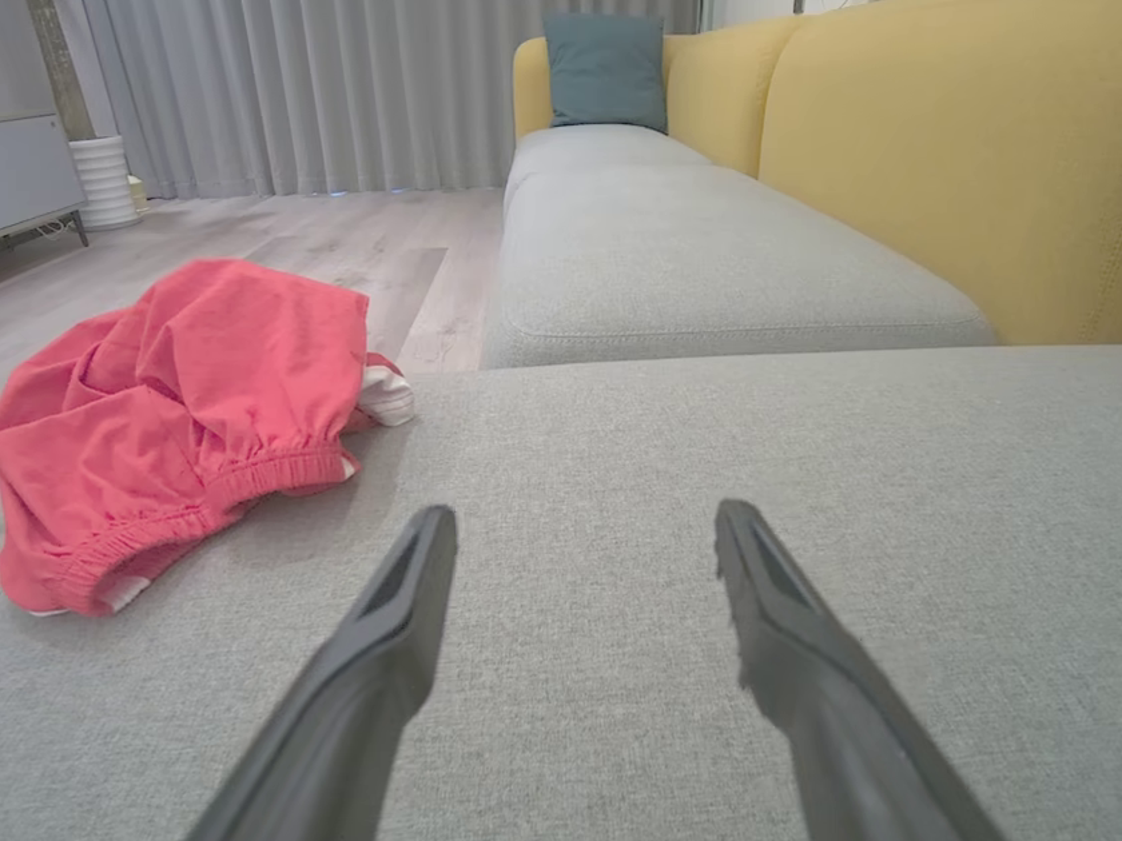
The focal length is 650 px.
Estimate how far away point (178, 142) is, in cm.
335.2
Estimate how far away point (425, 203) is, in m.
3.161
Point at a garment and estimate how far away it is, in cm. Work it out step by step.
Position in the image: (176, 417)
Endpoints: (4, 520), (367, 315)
Apparent span = √((367 - 4)² + (520 - 315)²) = 417 px
True span ≈ 19.8 cm
Depth = focal length · true span / apparent span = 650 · 19.8 / 417 = 30.9 cm
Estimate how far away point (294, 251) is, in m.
2.378
